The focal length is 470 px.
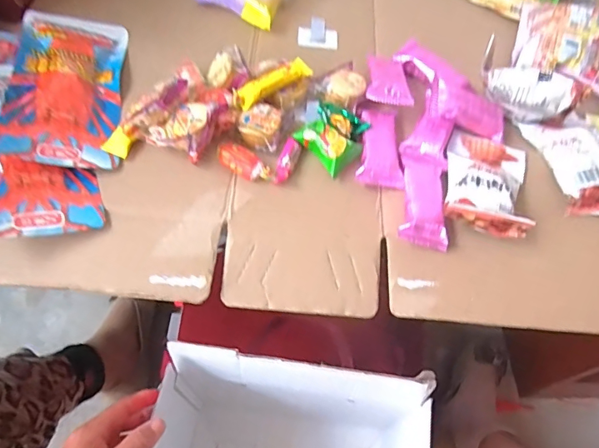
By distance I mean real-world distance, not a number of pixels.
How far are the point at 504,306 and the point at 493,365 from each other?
45.4 centimetres

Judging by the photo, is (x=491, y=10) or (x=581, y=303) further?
(x=491, y=10)

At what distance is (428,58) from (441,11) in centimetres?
11.9

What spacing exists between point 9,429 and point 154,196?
28.4 centimetres

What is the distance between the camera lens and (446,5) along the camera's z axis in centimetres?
59.9

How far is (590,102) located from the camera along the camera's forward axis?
508 mm

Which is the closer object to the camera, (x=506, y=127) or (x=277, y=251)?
(x=277, y=251)

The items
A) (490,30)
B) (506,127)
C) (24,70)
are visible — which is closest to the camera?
(24,70)

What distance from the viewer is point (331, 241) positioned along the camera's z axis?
419 mm

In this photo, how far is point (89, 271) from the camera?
0.384 meters

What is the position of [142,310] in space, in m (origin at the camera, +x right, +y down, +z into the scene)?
(-0.260, 0.142, 0.768)

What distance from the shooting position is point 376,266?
0.413 metres

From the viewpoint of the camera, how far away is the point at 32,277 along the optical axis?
37.9 centimetres

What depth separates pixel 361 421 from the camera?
2.109ft

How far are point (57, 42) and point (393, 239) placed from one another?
0.385 m

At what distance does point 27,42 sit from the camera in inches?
17.90

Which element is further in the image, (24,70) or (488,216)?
(24,70)

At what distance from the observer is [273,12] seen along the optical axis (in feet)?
1.780

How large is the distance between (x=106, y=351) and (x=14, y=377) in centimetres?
22.1

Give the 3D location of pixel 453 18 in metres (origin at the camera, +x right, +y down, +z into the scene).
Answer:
(0.194, -0.258, 0.587)

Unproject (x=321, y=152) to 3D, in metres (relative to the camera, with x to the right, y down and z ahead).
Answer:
(0.021, -0.067, 0.440)

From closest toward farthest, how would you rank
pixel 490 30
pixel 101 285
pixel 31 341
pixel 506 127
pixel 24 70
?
pixel 101 285
pixel 24 70
pixel 506 127
pixel 490 30
pixel 31 341

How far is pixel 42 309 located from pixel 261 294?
593mm
